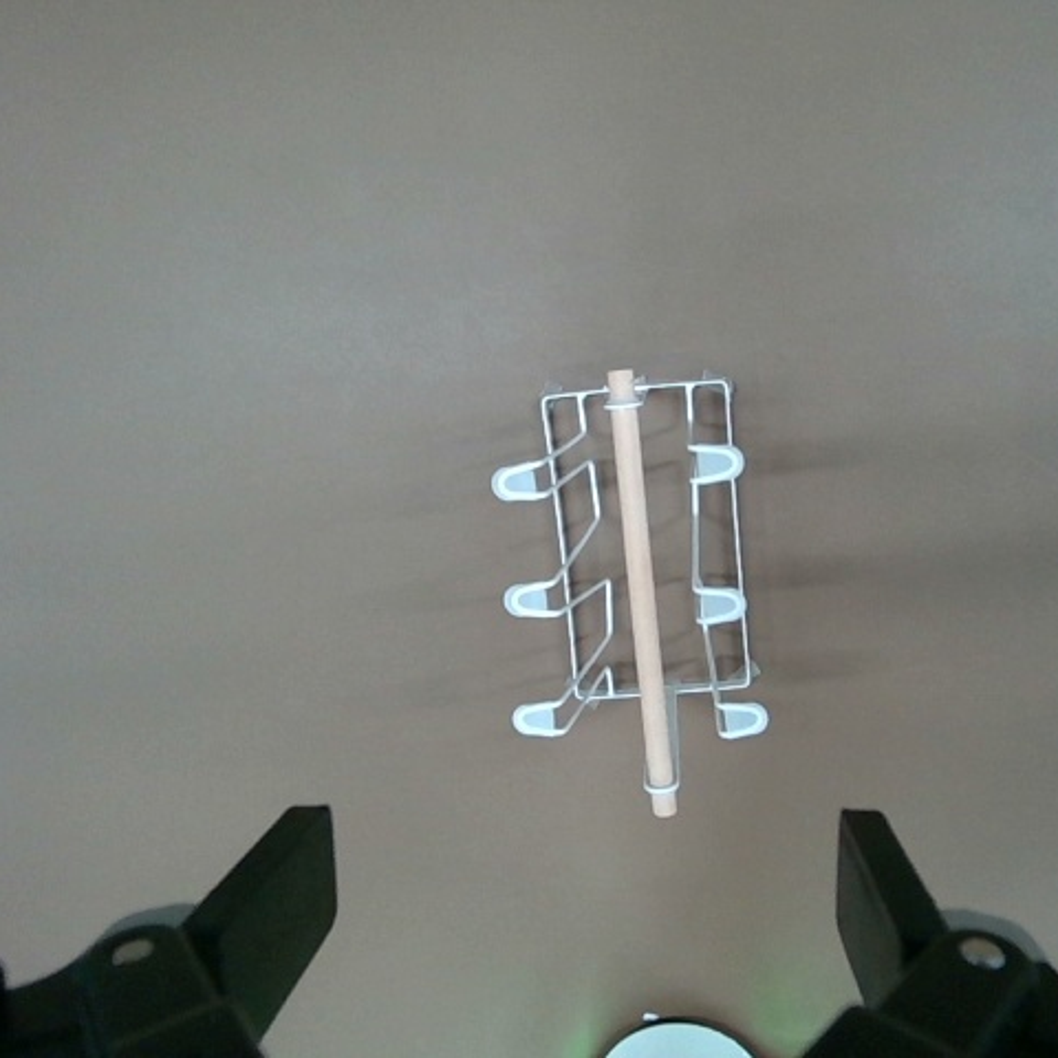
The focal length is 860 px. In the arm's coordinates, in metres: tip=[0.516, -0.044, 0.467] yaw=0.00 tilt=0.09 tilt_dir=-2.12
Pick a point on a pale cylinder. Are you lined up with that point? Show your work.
Pale cylinder: at (620, 380)
Where the gripper would land: (645, 565)
Offset right in the picture ≈ -0.011 m
Offset up in the picture ≈ 0.098 m
Picture right, in the arm's axes = (cos(yaw), sin(yaw)) = (cos(0.00), sin(0.00)) = (1.000, 0.000)
Picture up, in the arm's axes = (-sin(yaw), cos(yaw)) = (0.000, 1.000)
Move = offset right × picture right + offset up × picture up = -0.011 × (1.000, 0.000) + 0.098 × (0.000, 1.000) = (-0.011, 0.098) m
Target = tip + move = (0.516, -0.044) + (-0.011, 0.098) = (0.505, 0.054) m
Length of the move = √((-0.011)² + 0.098²) = 0.099 m
Lined up (within 0.02 m)? 0.099 ≥ 0.02, so no
